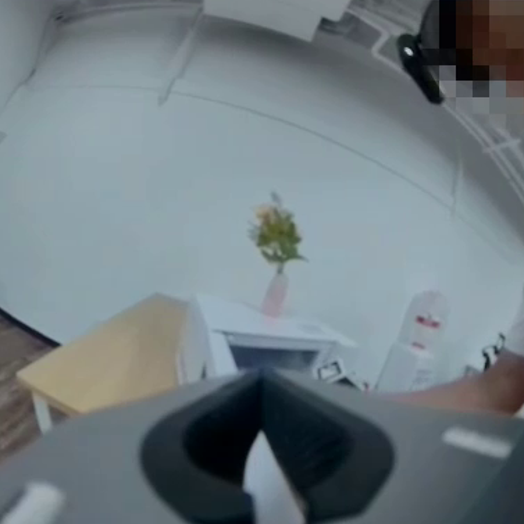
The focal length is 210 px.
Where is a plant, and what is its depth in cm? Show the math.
Pixel: (275, 236)
Opposite edges: (258, 207), (294, 259)
Size in pixels = sqrt((294 - 258)**2 + (259 - 207)**2) = 63 px
True size ~ 17.5 cm
Distance = focal length * true size / size in pixels = 210 * 17.5 / 63 = 58.3 cm
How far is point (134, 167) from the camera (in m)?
1.200
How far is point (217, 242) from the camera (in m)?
1.294
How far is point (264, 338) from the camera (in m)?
0.429
